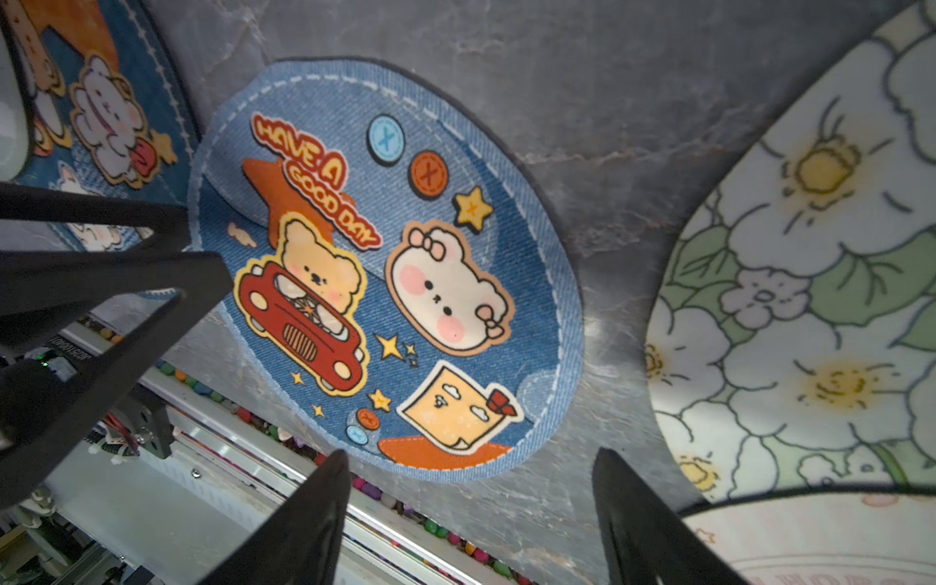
how far in front of the tool tip is the floral coaster at pixel (x=809, y=304), along the approach
Give it in centimeters.
=> 1.3
Which way should the end effector shift to line up with the denim-blue bear-and-car coaster at pixel (x=395, y=263), left or right?
=> left
If we only count the gripper's forward direction, how far is the denim-blue bear-and-car coaster at pixel (x=395, y=263) from the fingertips (centimeters)?
=> 5.2
Does the direction the gripper faces take it within 4 centimeters of the floral coaster at pixel (x=809, y=304)? Reply YES or NO.
=> NO.
